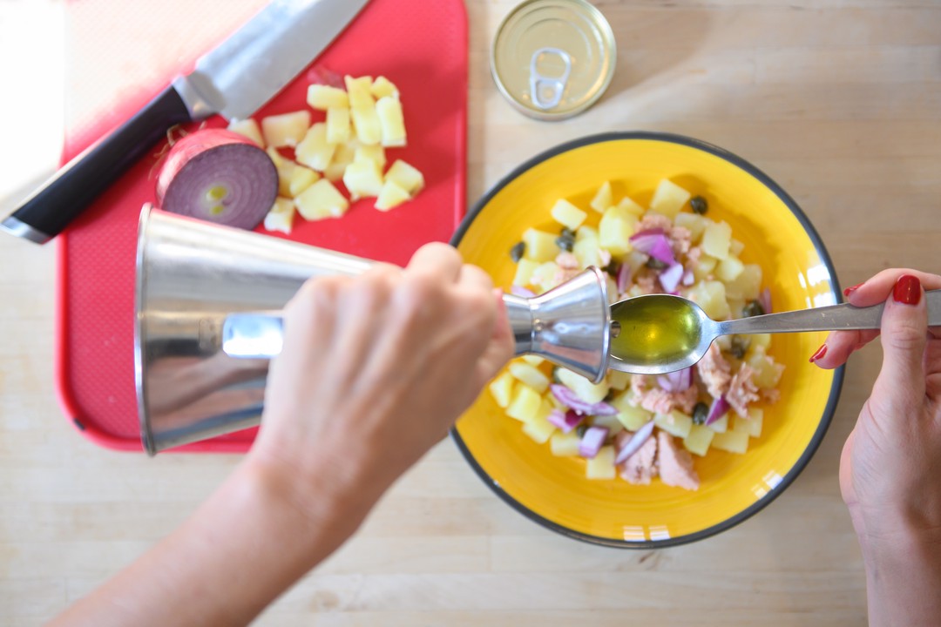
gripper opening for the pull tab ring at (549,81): 20 millimetres
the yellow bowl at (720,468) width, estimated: 215 millimetres
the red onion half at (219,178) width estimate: 62 millimetres
